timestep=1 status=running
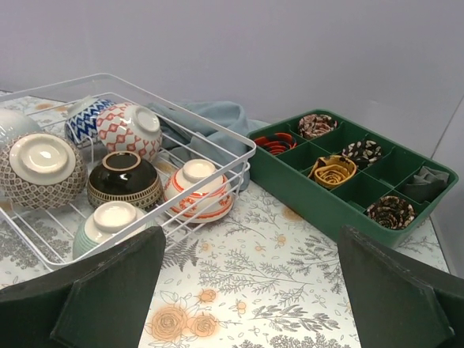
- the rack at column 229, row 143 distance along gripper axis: 13 in
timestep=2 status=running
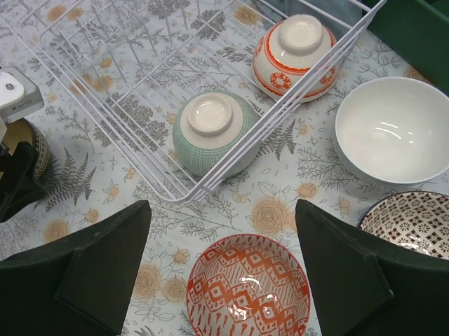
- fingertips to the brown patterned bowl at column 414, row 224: 9 in
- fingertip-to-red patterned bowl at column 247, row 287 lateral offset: right 1 in
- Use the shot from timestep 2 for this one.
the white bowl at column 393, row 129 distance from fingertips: 11 in
